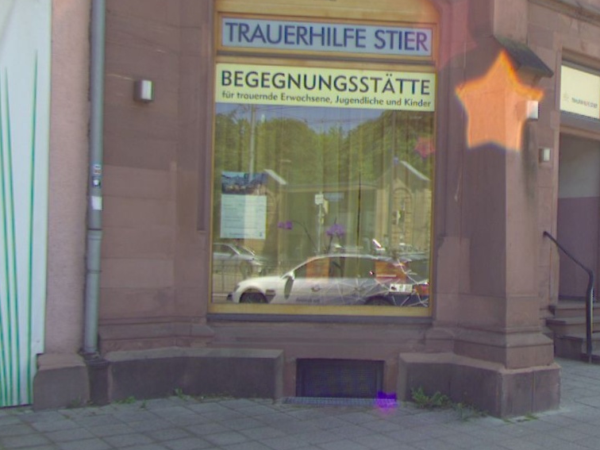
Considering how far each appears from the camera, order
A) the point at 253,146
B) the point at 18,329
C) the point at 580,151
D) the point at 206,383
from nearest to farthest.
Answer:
the point at 18,329, the point at 206,383, the point at 253,146, the point at 580,151

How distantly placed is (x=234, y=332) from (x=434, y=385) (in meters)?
1.87

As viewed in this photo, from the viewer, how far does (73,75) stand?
6.71m

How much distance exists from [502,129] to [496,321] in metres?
1.63

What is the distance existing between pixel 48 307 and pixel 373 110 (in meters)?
3.47

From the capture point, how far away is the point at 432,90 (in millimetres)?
7463

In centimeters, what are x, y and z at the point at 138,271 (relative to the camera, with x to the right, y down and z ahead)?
(-137, 39, 701)

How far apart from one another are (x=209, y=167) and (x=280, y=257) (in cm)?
118

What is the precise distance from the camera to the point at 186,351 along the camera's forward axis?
7.00 m

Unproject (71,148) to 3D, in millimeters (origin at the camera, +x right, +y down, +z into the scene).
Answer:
(-1821, -585, 6707)

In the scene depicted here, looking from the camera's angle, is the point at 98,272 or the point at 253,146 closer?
the point at 98,272

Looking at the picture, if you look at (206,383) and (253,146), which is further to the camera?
(253,146)

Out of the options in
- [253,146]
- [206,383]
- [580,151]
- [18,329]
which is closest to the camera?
[18,329]

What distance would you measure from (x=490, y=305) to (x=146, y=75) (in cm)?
356

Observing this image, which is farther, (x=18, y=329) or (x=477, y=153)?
(x=477, y=153)

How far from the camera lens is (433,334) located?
703cm

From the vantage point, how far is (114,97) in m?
6.92

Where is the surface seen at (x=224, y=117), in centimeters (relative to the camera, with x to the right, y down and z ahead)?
(-72, -101, 792)

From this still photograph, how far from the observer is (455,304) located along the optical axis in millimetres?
7123

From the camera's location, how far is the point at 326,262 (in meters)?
7.61

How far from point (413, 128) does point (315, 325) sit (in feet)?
7.12

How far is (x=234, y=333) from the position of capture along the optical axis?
284 inches

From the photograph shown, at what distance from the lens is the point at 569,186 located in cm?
1165
